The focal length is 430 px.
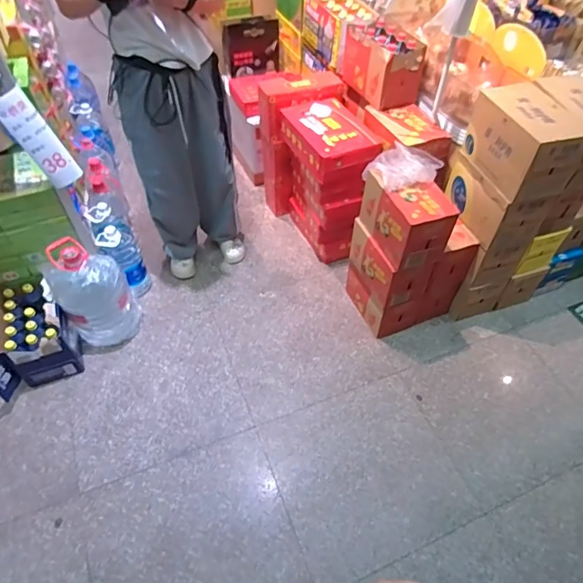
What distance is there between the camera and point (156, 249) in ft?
7.56

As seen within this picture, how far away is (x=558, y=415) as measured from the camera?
1633 millimetres

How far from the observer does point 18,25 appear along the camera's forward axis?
197.6 cm

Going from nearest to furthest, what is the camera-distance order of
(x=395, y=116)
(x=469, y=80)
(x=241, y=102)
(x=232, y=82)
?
1. (x=395, y=116)
2. (x=469, y=80)
3. (x=241, y=102)
4. (x=232, y=82)

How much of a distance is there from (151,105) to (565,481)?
1989 mm

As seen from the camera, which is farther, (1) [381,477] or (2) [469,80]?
(2) [469,80]

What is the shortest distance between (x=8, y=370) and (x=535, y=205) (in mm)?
1981

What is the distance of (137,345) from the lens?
186.1 cm

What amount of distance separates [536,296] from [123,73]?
6.494 ft

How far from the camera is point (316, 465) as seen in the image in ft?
4.93

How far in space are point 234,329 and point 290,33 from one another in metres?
1.68

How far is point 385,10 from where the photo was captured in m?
2.00

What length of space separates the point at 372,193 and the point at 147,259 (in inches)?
47.61

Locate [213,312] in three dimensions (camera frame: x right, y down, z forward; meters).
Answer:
(-0.343, 0.102, 1.972)

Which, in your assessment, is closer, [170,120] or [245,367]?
[170,120]

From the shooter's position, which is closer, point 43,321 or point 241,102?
point 43,321

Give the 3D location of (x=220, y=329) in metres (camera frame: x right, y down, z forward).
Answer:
(-0.300, 0.175, 1.905)

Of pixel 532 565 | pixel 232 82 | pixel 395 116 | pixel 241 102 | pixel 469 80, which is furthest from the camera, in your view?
pixel 232 82

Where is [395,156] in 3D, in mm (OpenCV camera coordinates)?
(371, -467, 1525)

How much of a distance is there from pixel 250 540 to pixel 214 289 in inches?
43.46

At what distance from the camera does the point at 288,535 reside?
53.29 inches

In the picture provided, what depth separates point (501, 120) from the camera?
4.669 ft

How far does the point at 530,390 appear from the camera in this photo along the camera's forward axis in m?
1.71
